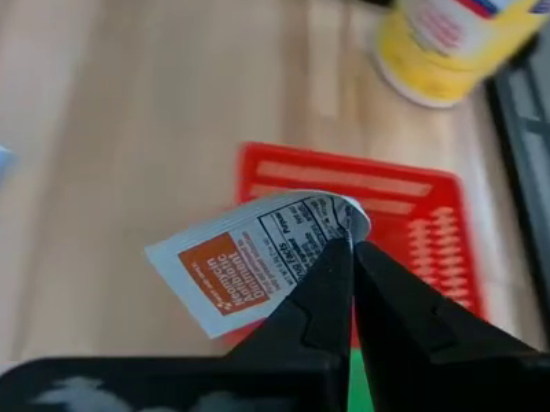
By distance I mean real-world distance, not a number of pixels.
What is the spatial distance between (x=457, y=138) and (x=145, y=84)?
0.869ft

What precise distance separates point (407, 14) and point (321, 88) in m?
0.090

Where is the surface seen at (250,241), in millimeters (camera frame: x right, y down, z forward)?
(-6, 9, 114)

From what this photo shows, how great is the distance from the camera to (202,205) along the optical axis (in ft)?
0.989

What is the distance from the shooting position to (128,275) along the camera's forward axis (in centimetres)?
27.2

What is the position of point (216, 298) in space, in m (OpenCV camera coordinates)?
(-0.015, 0.025, 0.125)

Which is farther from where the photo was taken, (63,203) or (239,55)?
(239,55)

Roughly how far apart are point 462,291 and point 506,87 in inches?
9.90

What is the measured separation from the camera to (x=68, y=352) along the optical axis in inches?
9.80

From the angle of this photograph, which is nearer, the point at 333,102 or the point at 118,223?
the point at 118,223

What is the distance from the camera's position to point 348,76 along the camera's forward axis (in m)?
0.384

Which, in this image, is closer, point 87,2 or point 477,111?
point 87,2

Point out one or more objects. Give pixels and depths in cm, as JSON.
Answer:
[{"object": "orange label", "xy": [241, 271], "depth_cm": 11.8}, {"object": "red bin", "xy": [410, 224], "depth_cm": 32.7}]

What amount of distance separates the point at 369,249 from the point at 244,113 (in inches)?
10.00

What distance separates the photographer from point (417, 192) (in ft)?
1.004

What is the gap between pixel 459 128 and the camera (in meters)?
0.395

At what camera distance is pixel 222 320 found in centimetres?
13.0

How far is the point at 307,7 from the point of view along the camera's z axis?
0.405 metres
